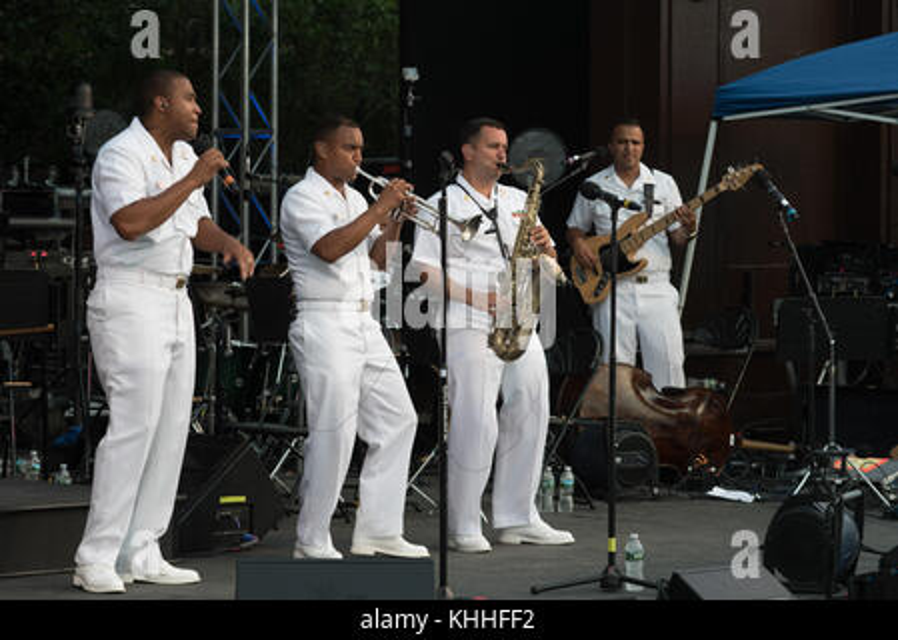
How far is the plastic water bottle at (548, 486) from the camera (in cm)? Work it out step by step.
Edge pixels: (548, 465), (546, 512)
Actual span across the line of sight: about 27.0 cm
Span in the image = sqrt((548 - 546)^2 + (512 - 465)^2) = 47 px
Focal length: about 2860 px
Depth = focal length * actual span / span in the image = 2860 * 27.0 / 47 = 1643.0 cm
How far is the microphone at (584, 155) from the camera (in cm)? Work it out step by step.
Edge pixels: (566, 163), (607, 151)
Actual span across the line of sight: about 18.6 cm
Span in the image = sqrt((607 - 566)^2 + (163 - 151)^2) = 43 px
Depth = focal length * actual span / span in the image = 2860 * 18.6 / 43 = 1237.1 cm
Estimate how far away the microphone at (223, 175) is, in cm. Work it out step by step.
Edge pixels: (198, 135), (235, 193)
Actual span across the line of sight: about 29.3 cm
Span in the image = sqrt((235 - 198)^2 + (193 - 135)^2) = 69 px
Depth = focal length * actual span / span in the image = 2860 * 29.3 / 69 = 1214.5 cm
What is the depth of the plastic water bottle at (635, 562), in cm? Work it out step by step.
Edge pixels: (634, 532), (634, 592)
Actual span across the line of sight: about 25.2 cm
Span in the image = 592 - 532 = 60 px
Depth = focal length * actual span / span in the image = 2860 * 25.2 / 60 = 1201.2 cm
